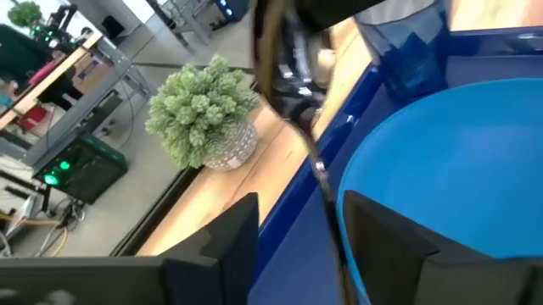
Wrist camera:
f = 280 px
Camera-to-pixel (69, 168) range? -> Close to 2404 mm.
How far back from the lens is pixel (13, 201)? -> I'd estimate 2942 mm.
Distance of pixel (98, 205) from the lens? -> Depth: 2517 mm.
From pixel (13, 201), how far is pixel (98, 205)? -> Looks like 1267 mm.
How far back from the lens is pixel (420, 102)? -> Close to 280 mm.
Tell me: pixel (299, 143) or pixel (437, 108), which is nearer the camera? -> Pixel (437, 108) is the nearer one.
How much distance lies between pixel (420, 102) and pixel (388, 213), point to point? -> I get 239 mm.
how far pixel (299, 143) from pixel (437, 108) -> ~166 mm
